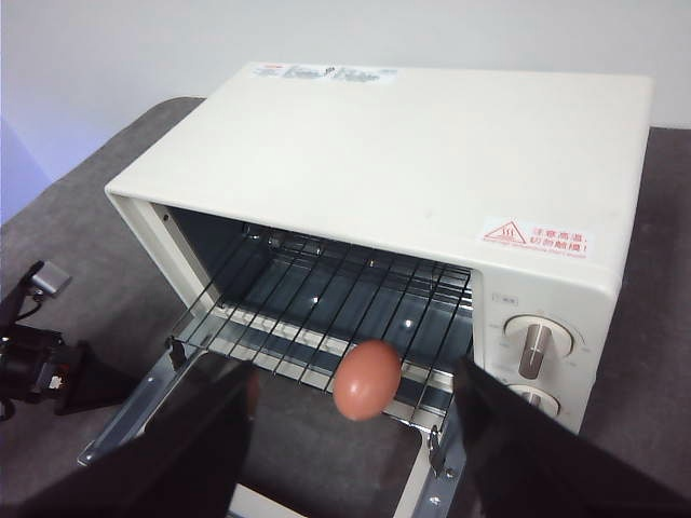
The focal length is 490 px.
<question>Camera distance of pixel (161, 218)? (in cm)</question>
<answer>approximately 38.1 centimetres</answer>
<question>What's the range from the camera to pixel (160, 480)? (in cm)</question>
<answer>approximately 7.4 centimetres</answer>
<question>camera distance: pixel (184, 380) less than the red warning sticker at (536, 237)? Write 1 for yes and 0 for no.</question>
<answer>0</answer>
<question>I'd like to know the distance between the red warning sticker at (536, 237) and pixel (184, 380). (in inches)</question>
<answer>approximately 14.1 inches</answer>
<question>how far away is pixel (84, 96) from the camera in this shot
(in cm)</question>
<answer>approximately 101.2 centimetres</answer>
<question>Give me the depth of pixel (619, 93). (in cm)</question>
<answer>approximately 33.2 centimetres</answer>
